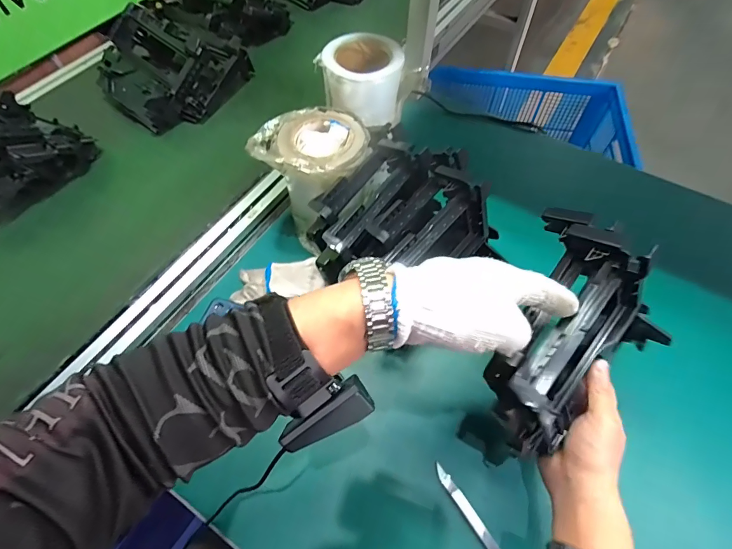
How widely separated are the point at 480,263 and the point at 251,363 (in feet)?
0.609

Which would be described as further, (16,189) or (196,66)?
(196,66)

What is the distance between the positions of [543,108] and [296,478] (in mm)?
1437

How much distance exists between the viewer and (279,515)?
0.437 m

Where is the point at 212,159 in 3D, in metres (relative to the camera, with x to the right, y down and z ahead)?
(-0.282, -0.211, 0.717)

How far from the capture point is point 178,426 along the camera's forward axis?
0.234 m

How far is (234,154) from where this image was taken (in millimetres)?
738

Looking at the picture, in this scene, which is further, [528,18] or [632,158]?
[528,18]

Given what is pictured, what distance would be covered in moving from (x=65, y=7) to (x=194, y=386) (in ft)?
4.394

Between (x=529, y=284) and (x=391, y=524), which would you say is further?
(x=391, y=524)

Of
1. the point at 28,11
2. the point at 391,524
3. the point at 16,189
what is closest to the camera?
the point at 391,524

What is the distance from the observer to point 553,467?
0.388m

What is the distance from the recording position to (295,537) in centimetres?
42.5

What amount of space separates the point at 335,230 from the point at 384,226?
5.8cm

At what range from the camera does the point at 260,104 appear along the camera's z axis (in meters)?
0.767

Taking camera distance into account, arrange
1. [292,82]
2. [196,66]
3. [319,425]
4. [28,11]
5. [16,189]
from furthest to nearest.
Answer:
[28,11], [292,82], [196,66], [16,189], [319,425]

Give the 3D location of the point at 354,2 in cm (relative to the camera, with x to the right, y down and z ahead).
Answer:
(-2.8, -65.1, 93.3)

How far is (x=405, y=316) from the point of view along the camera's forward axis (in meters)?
0.258

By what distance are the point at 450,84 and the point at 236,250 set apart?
111.7 centimetres

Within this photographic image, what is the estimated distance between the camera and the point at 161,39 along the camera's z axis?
2.443 ft

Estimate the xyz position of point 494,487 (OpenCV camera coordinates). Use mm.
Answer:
(147, 243, 445)

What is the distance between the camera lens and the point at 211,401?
241 millimetres

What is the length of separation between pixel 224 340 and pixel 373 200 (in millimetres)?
270
